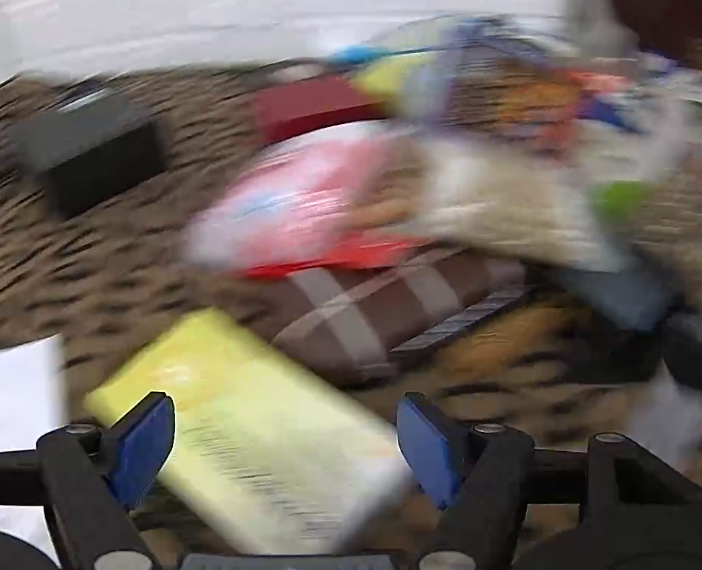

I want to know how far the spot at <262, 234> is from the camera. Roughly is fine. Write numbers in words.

twenty-one centimetres

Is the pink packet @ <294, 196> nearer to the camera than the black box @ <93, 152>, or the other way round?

the pink packet

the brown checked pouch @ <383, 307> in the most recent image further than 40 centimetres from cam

nope

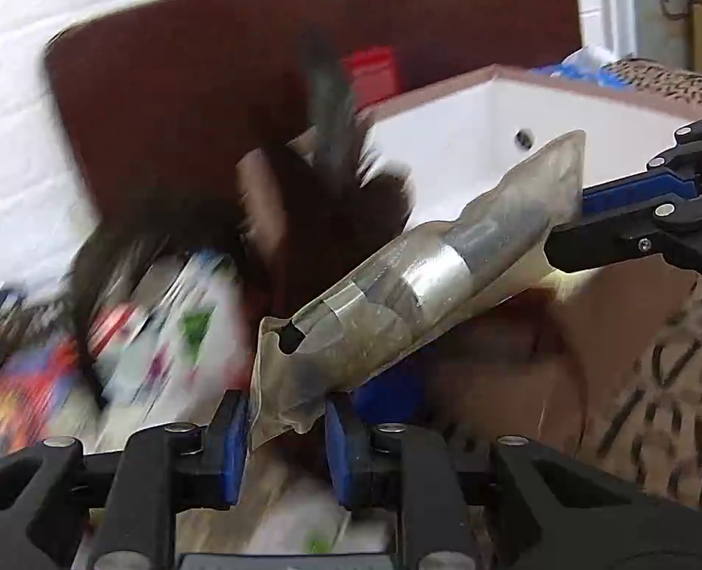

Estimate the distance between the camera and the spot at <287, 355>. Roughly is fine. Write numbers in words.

thirteen centimetres

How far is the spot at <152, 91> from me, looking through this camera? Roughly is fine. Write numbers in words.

thirty-nine centimetres

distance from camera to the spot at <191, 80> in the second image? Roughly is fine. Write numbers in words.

forty-one centimetres

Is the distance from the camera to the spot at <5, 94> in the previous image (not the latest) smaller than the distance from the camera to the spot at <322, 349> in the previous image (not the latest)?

nope

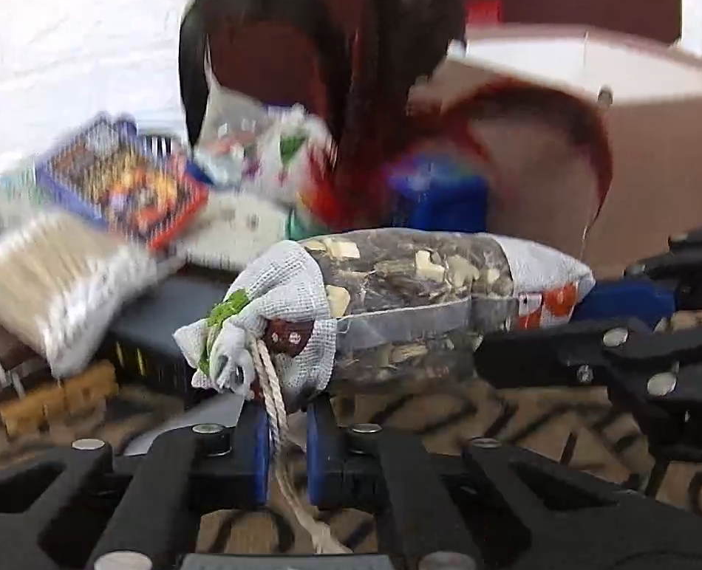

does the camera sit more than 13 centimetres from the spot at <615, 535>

nope

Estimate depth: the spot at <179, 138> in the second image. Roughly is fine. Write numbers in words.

forty-two centimetres

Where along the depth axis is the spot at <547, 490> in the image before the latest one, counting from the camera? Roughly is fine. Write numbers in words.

eight centimetres

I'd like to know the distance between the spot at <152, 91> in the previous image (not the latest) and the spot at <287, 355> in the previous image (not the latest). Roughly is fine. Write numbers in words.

thirty-four centimetres

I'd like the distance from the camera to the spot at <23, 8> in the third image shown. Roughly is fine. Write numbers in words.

thirty-seven centimetres

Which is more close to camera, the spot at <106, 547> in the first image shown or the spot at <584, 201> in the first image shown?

the spot at <106, 547> in the first image shown

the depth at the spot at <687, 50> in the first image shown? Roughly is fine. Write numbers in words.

thirty-five centimetres

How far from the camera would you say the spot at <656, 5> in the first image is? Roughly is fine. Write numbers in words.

thirty-four centimetres

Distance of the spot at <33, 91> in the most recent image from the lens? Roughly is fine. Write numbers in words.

forty-one centimetres

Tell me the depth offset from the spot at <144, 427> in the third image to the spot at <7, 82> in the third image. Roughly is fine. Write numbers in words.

nineteen centimetres

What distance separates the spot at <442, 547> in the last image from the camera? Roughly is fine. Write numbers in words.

seven centimetres

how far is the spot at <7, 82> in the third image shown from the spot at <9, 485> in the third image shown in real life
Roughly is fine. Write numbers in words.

forty-five centimetres

